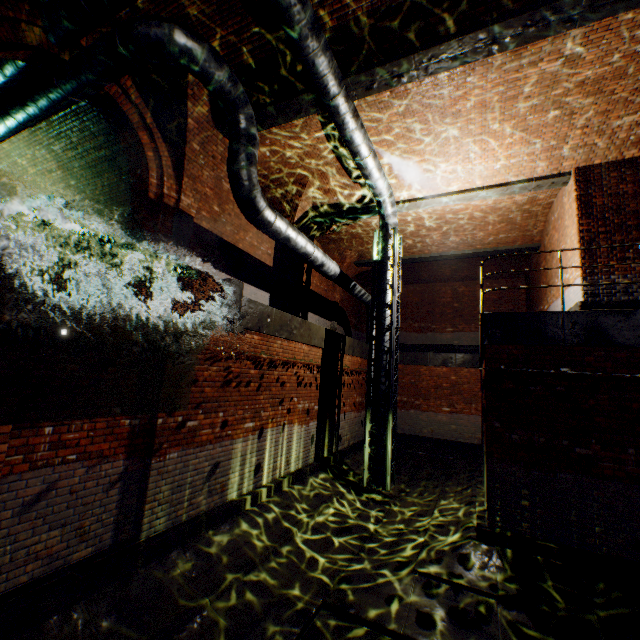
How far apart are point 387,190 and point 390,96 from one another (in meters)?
3.07

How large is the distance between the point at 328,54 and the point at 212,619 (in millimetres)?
9240

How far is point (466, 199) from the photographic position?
33.7 feet

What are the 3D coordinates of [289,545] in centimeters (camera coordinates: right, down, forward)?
(-60, 442, 628)

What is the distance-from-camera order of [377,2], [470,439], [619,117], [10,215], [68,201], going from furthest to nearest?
[470,439] > [68,201] > [619,117] > [377,2] > [10,215]

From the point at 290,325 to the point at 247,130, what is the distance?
4643 millimetres

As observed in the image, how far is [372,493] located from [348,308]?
11.1 m

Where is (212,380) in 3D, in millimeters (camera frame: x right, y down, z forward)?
(-2093, 1178, 6230)

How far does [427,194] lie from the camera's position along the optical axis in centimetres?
1041

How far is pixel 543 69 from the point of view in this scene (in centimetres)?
632

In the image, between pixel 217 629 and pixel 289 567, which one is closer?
pixel 217 629

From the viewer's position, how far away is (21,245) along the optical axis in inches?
140

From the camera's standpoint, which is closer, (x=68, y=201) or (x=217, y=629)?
(x=217, y=629)

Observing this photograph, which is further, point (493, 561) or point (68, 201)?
point (68, 201)

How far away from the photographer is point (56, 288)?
13.4 ft

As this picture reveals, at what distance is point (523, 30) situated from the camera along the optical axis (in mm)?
5320

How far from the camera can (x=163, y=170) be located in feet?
25.5

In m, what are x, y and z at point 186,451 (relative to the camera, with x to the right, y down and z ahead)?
(-2.36, 2.32, 5.66)

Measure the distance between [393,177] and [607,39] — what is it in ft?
17.0

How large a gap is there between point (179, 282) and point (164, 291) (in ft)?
1.08

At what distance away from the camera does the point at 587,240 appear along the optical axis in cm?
827

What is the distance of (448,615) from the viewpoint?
4852 millimetres

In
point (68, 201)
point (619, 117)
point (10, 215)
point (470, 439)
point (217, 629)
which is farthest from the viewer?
point (470, 439)
